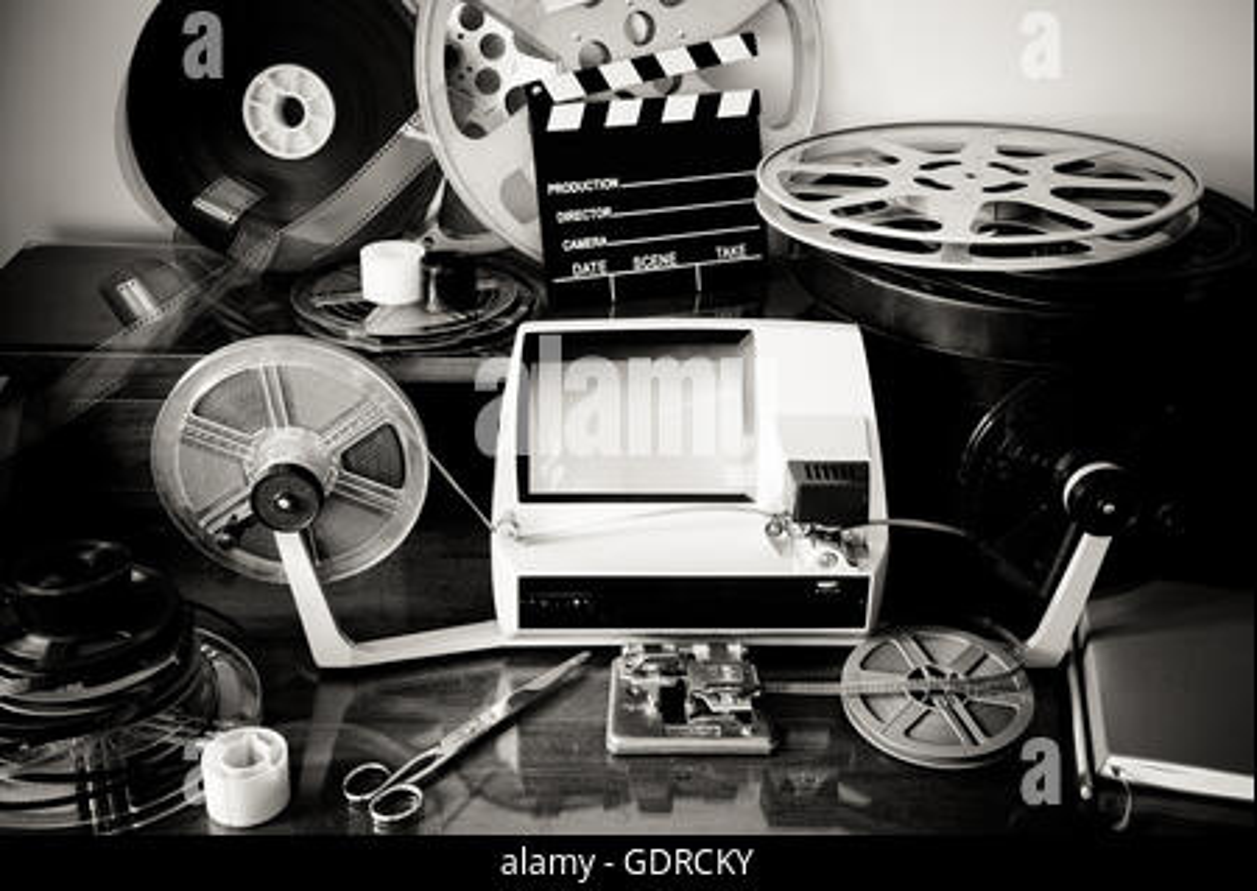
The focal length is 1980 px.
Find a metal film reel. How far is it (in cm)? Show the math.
Pixel: (979, 185)
Endpoints: (761, 174), (1202, 191)
Span in the image = √((1202 - 761)² + (191 - 174)²) = 441 px
True span ≈ 23.1 cm
Depth = focal length · true span / span in the image = 1980 · 23.1 / 441 = 103.7 cm
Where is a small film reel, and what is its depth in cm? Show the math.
Pixel: (291, 459)
Endpoints: (155, 431), (425, 484)
Span in the image = √((425 - 155)² + (484 - 431)²) = 275 px
True span ≈ 13.3 cm
Depth = focal length · true span / span in the image = 1980 · 13.3 / 275 = 95.8 cm
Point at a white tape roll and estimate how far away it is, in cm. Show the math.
Pixel: (247, 777)
Endpoints: (236, 828), (255, 727)
Span in the image = √((255 - 236)² + (828 - 727)²) = 103 px
True span ≈ 4.5 cm
Depth = focal length · true span / span in the image = 1980 · 4.5 / 103 = 86.5 cm
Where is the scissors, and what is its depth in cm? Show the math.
Pixel: (425, 763)
Endpoints: (353, 805), (587, 654)
Span in the image = √((587 - 353)² + (805 - 654)²) = 278 px
True span ≈ 12.4 cm
Depth = focal length · true span / span in the image = 1980 · 12.4 / 278 = 88.3 cm
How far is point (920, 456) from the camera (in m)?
1.026
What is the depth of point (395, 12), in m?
1.082
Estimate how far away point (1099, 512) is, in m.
0.924
